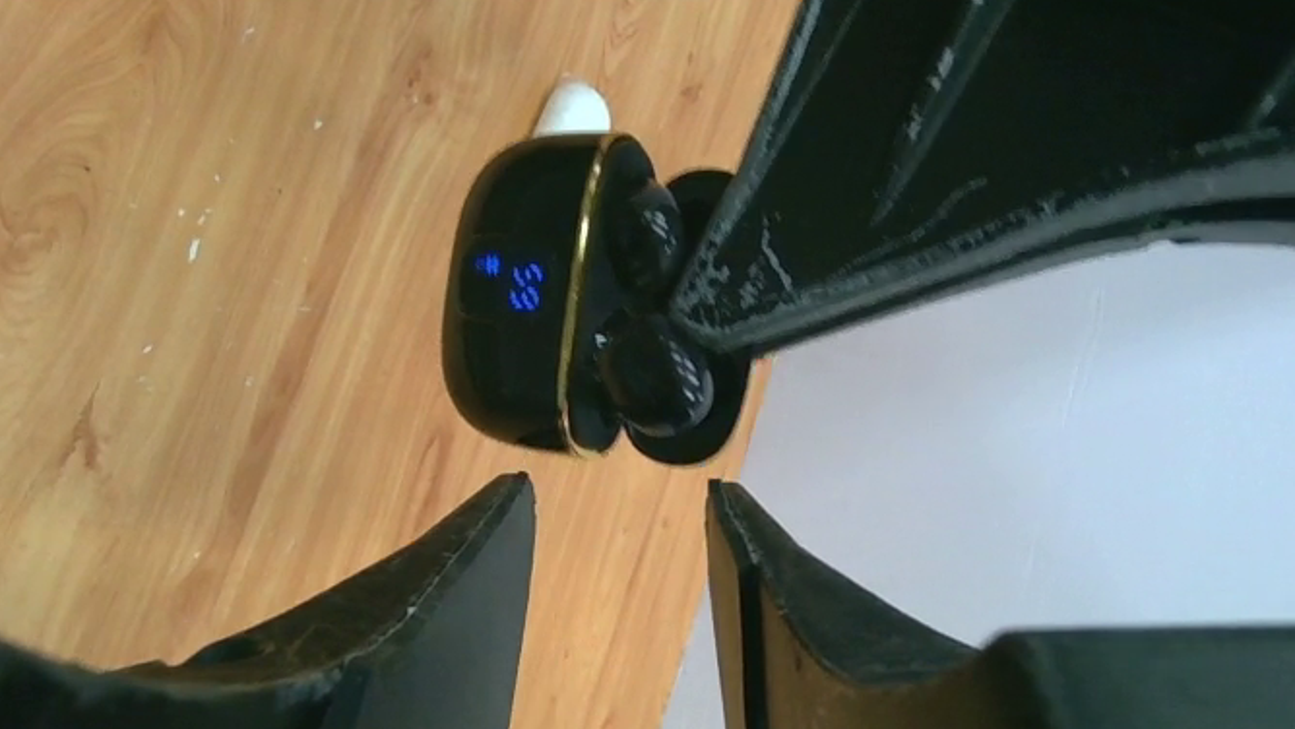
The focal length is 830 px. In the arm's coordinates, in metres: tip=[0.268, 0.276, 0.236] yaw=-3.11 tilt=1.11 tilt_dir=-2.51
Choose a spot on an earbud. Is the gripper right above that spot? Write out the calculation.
Earbud: pixel (654, 367)
Where the gripper would land: (38, 339)
Gap right in the picture ≈ 0.002 m
Gap up in the picture ≈ 0.025 m, after correcting for the viewing angle (in raw pixels, the point is below the landing spot)
Picture right, in the arm's axes = (cos(yaw), sin(yaw)) = (cos(-3.11), sin(-3.11)) = (-1.000, -0.032)
Picture up, in the arm's axes = (-sin(yaw), cos(yaw)) = (0.032, -1.000)
Move = gap right × picture right + gap up × picture up = 0.002 × (-1.000, -0.032) + 0.025 × (0.032, -1.000) = (-0.001, -0.025) m
New position = tip + move = (0.268, 0.276) + (-0.001, -0.025) = (0.267, 0.251) m
Length of the move = √((-0.001)² + (-0.025)²) = 0.025 m
Lined up (within 0.02 m)? 0.025 ≥ 0.02, so no
